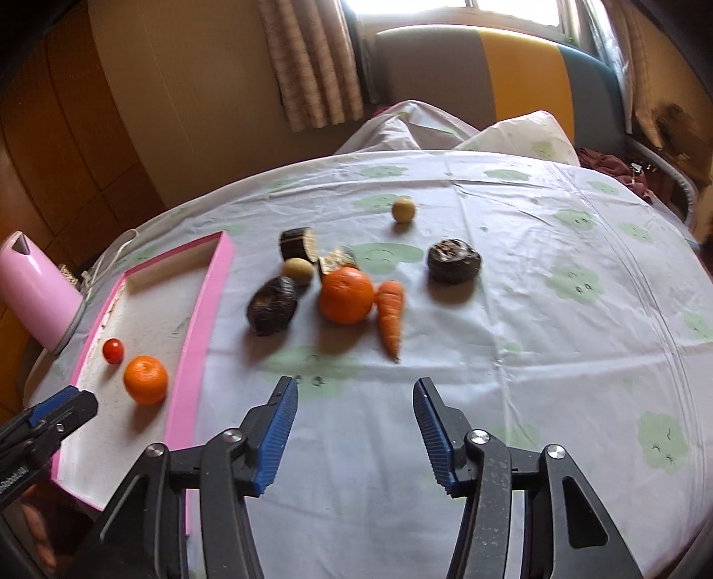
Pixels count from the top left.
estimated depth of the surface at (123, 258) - 40.3 cm
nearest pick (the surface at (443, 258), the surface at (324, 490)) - the surface at (324, 490)
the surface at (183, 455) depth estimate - 6.8 cm
